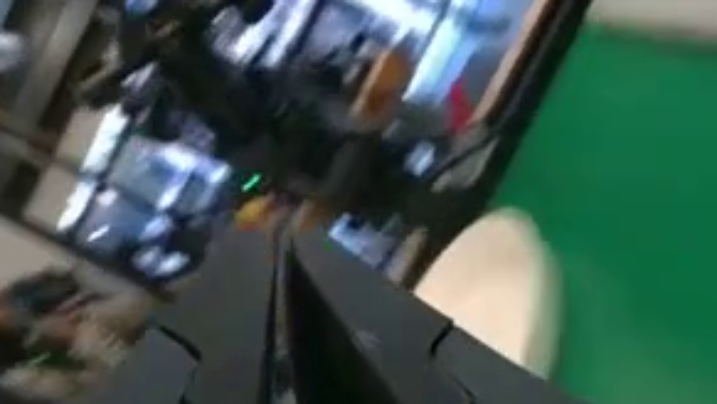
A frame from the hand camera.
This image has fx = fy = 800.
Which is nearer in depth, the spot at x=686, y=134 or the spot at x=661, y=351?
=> spot at x=661, y=351
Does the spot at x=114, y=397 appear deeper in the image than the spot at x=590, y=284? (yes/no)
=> No.
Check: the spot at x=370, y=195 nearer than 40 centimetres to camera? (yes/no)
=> No.
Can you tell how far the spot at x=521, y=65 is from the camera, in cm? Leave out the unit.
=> 73.6
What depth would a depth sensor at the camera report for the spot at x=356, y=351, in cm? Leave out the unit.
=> 7.8
